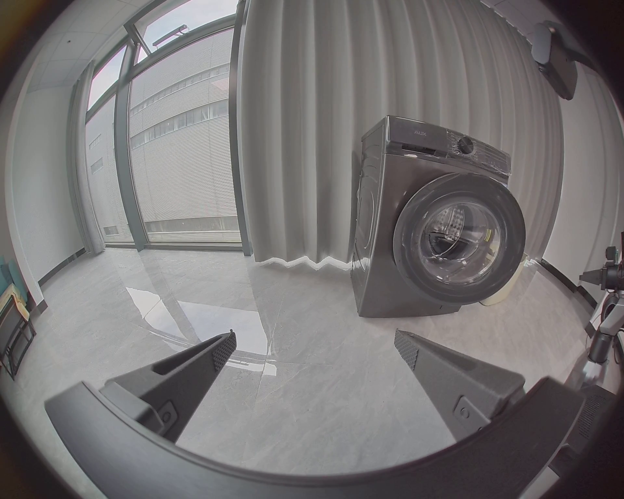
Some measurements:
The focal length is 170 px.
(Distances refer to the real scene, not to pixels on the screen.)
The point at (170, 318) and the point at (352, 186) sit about 49.9 inches from each other.
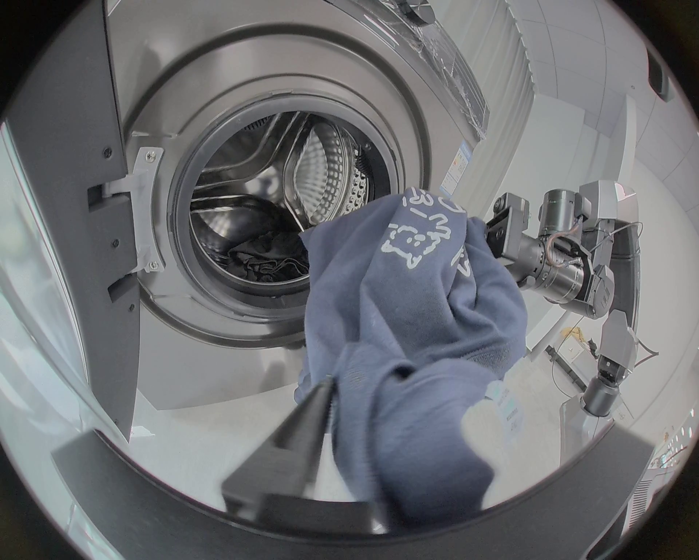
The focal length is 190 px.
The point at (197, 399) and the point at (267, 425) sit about 7.1 inches from each other.
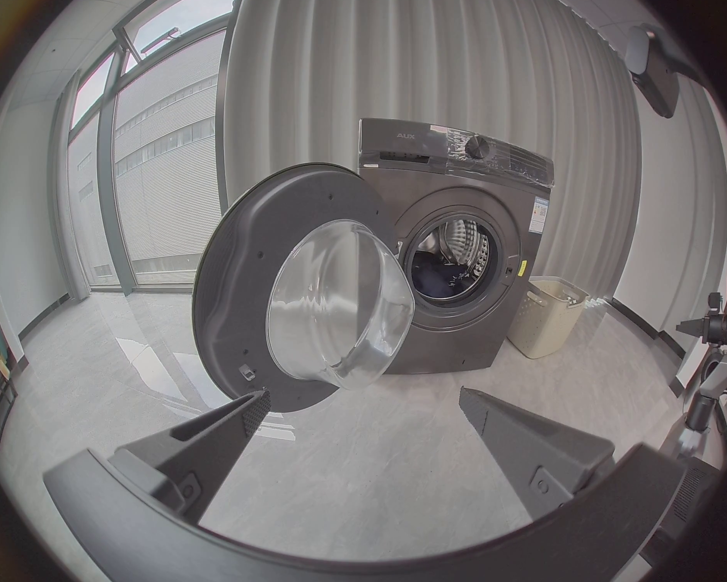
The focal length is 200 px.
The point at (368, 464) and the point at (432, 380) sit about 16.0 inches from each other.
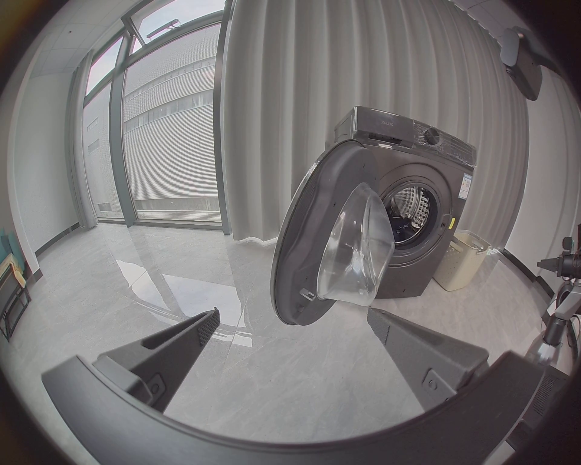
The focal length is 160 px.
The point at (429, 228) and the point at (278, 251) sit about 28.8 inches from each other.
